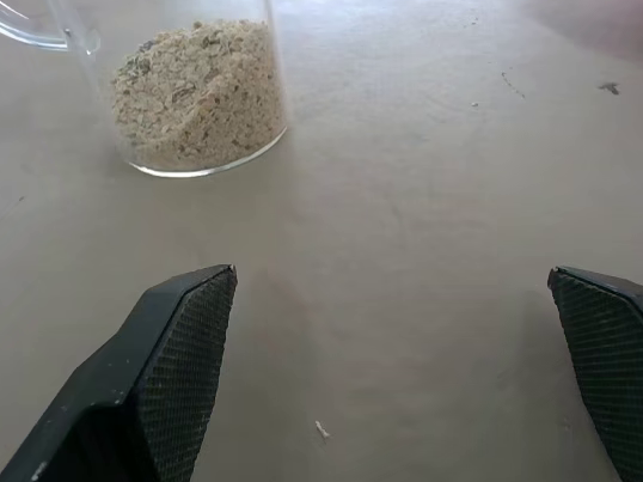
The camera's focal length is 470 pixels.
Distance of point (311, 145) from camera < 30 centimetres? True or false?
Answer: True
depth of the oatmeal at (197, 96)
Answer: 14.8 centimetres
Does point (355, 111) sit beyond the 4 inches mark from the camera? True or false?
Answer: True
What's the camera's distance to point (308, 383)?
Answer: 10.3 centimetres
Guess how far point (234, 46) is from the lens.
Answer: 14.6 centimetres
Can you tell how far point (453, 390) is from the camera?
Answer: 9.8 centimetres
